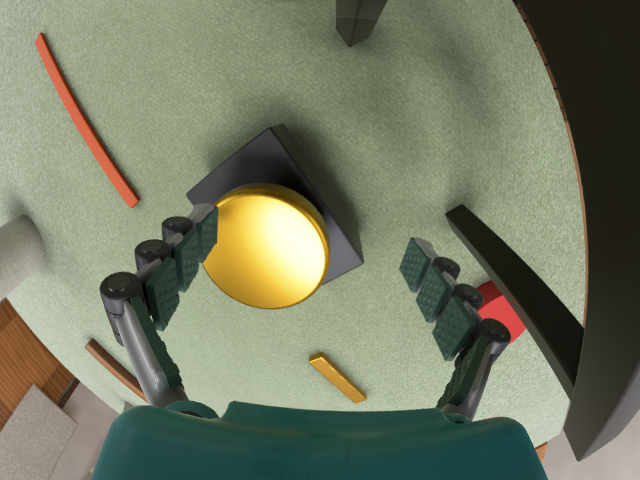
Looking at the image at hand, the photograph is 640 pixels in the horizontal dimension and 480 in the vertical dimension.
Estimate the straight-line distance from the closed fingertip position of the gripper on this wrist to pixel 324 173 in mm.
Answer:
120

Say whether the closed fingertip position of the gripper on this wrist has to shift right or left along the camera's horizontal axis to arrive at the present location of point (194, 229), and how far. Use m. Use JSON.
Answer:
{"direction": "left", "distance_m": 0.055}

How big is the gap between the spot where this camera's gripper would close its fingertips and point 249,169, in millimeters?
87

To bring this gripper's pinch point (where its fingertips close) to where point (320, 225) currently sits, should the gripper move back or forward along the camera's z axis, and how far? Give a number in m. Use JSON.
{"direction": "forward", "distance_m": 0.019}

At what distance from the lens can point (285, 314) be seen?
0.328 meters

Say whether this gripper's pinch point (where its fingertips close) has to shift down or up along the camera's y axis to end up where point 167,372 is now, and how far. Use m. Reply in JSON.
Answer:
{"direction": "down", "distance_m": 0.029}

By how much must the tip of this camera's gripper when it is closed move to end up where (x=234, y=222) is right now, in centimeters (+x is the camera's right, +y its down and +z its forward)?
(-4.9, -1.3, 1.8)

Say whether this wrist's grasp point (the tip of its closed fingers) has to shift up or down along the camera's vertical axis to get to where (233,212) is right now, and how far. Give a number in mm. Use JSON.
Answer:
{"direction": "up", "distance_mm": 18}

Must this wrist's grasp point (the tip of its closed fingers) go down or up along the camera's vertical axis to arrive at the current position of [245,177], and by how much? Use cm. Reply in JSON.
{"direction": "up", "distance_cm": 4.8}

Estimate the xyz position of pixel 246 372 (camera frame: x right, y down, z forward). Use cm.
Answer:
(-11.1, 20.1, 38.7)

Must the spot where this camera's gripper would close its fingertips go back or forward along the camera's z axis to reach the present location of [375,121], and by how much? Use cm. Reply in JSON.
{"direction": "forward", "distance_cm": 7.9}

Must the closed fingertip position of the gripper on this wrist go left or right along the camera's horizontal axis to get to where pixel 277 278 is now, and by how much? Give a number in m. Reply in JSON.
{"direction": "left", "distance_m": 0.025}

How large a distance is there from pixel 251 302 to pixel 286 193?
0.084 m

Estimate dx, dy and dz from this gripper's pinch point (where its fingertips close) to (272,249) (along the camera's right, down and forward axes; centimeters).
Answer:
(-2.7, 0.4, 2.5)

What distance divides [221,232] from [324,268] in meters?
0.069

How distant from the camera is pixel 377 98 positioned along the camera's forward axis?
219mm

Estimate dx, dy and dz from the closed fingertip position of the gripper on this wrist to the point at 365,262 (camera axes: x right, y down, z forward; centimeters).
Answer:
(5.0, 2.1, 14.1)

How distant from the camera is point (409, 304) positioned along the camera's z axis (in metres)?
0.313

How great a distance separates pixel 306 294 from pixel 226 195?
83 millimetres

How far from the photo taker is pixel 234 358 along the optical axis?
1.226ft
